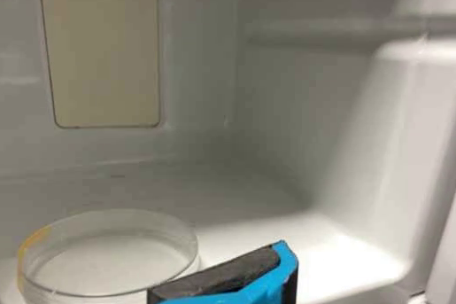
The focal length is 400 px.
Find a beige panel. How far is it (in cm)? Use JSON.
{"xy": [104, 61], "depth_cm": 39.8}
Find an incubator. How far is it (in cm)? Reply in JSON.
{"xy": [353, 172], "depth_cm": 28.7}
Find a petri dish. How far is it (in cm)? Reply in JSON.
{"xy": [107, 261], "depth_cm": 24.9}
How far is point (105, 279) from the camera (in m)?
0.232
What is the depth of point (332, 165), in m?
0.310
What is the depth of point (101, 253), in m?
0.257
